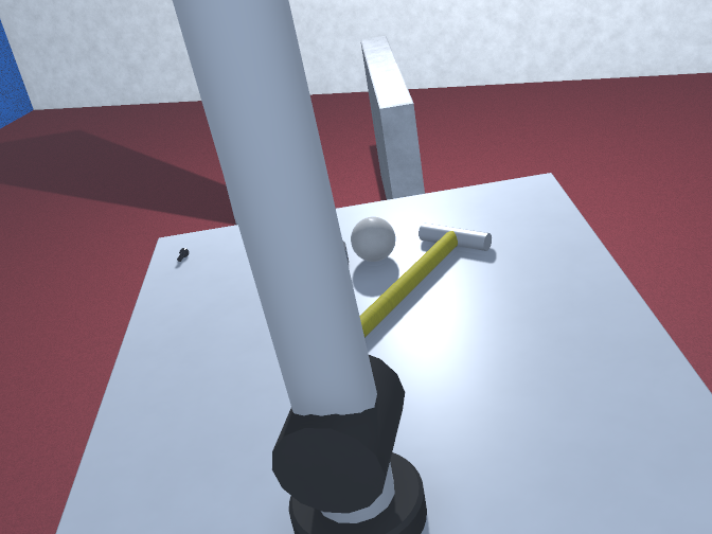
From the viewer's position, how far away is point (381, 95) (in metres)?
2.359

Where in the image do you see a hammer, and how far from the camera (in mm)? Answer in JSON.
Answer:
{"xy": [423, 268], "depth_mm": 1107}

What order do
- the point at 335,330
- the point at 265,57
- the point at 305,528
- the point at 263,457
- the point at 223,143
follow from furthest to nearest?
the point at 263,457, the point at 305,528, the point at 335,330, the point at 223,143, the point at 265,57

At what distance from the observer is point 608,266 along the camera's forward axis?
1076 mm

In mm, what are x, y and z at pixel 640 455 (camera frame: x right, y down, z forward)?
(277, 183, 769)

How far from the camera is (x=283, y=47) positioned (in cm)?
52.1

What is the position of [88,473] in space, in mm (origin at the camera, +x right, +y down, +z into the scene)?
(-291, 225, 878)

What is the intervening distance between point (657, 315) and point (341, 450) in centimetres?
171.6

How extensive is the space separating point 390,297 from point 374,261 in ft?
0.433

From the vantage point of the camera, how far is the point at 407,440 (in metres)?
0.841

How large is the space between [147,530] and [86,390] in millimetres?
1578

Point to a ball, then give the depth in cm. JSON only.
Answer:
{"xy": [373, 238], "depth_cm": 114.7}

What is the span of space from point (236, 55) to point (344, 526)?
419mm

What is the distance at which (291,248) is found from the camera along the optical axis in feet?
1.887

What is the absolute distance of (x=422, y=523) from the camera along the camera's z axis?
724 millimetres

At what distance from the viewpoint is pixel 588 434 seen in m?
0.804

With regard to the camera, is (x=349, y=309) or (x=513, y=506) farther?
(x=513, y=506)

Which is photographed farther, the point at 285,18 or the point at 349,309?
the point at 349,309

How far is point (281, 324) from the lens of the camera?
61.2 cm
